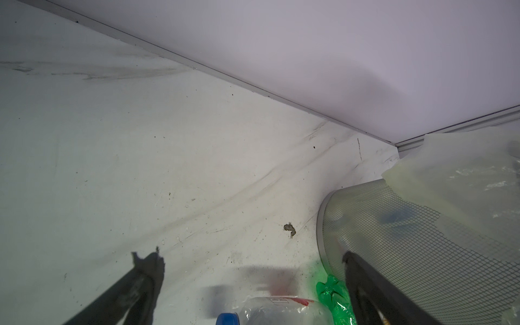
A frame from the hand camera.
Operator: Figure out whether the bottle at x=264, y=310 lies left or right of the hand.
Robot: Easy: right.
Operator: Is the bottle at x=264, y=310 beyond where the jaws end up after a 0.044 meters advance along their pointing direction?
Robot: Yes.
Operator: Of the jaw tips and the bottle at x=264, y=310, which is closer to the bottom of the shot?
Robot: The bottle at x=264, y=310 is nearer the bottom of the shot than the jaw tips.
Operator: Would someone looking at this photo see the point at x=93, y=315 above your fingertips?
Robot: No.
